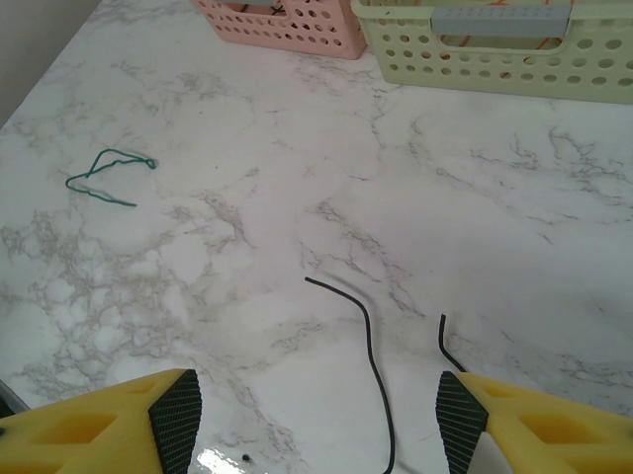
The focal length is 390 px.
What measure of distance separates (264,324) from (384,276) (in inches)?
3.84

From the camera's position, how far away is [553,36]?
0.750 feet

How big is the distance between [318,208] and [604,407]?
0.22 metres

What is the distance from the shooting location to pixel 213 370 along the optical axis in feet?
0.97

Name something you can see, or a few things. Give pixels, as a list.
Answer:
- green cable (92, 175)

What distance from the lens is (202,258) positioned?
1.128 feet

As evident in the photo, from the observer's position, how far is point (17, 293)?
0.41 metres

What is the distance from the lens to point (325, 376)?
0.27 meters

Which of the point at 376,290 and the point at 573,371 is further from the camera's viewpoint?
the point at 376,290

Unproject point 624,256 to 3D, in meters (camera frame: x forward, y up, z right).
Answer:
(0.234, -0.010, 0.186)

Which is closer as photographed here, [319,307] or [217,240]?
[319,307]

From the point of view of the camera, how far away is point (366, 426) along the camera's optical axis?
0.803ft

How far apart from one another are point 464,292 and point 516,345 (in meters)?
0.04

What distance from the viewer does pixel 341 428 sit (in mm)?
249

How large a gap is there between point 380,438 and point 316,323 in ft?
0.28

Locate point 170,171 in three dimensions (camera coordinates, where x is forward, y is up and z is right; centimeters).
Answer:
(40.4, 7.1, -15.2)

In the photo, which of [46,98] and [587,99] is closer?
[587,99]

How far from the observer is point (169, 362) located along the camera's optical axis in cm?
31.2
